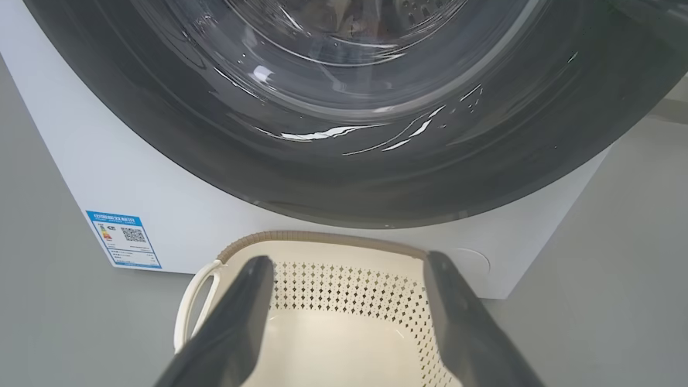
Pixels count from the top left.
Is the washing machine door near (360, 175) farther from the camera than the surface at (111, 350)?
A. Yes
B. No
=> B
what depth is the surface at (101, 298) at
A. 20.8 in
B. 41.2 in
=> A
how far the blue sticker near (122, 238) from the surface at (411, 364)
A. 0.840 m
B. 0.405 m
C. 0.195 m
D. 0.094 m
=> B
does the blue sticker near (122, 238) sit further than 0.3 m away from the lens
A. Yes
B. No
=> A
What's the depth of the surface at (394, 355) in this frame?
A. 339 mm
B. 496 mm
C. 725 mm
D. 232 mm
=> B
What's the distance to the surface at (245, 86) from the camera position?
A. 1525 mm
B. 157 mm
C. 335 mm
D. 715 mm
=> C
